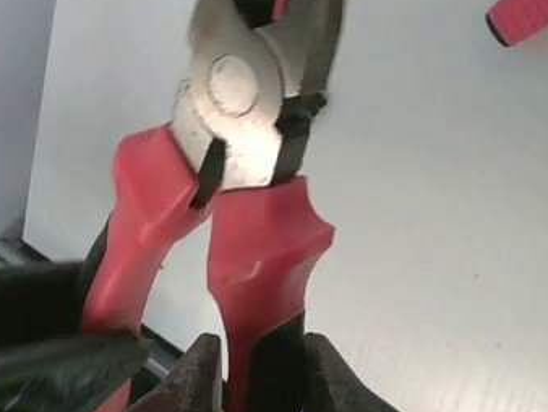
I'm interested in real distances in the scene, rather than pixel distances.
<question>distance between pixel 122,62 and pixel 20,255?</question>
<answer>0.251 meters</answer>
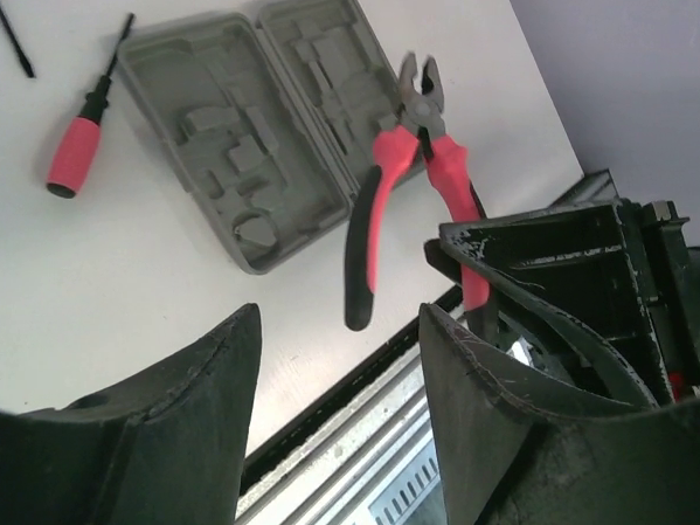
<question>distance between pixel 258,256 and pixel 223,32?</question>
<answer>0.193 meters</answer>
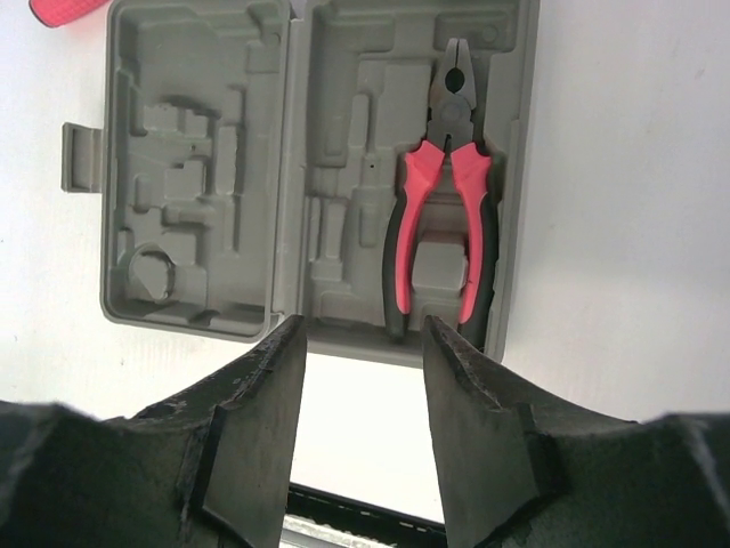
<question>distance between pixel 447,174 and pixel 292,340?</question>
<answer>0.151 meters</answer>
